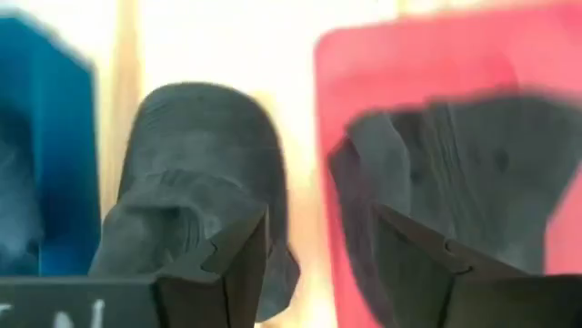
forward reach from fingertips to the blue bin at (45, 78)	15.1 cm
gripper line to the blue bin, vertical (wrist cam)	up 4.2 cm
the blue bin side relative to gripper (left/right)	left
